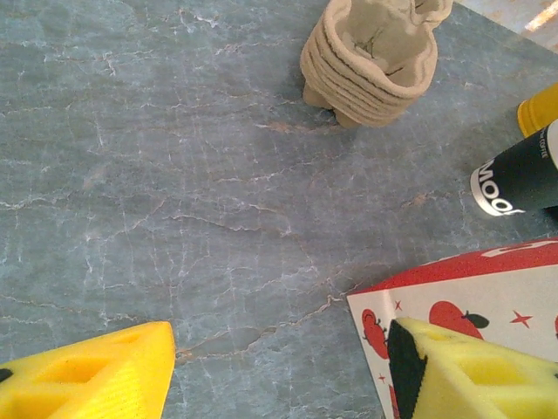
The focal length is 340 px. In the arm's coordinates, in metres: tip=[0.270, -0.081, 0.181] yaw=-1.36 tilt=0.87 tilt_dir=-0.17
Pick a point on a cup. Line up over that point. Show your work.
Cup: at (516, 182)
Where the gripper would land: (187, 334)
Offset right in the image ≈ 0.305 m
Offset up in the image ≈ 0.138 m
Image right, in the arm's axes = (cos(yaw), sin(yaw)) = (cos(-1.36), sin(-1.36)) = (0.209, -0.978)
Image up, in the arm's axes = (-sin(yaw), cos(yaw)) = (0.978, 0.209)
Move = offset right × image right + offset up × image up = 0.305 × (0.209, -0.978) + 0.138 × (0.978, 0.209) = (0.199, -0.269) m
Target = tip + move = (0.270, -0.081) + (0.199, -0.269) = (0.469, -0.350) m
Length of the move = √(0.199² + (-0.269)²) = 0.335 m
Already lined up (within 0.02 m)? 0.335 ≥ 0.02, so no
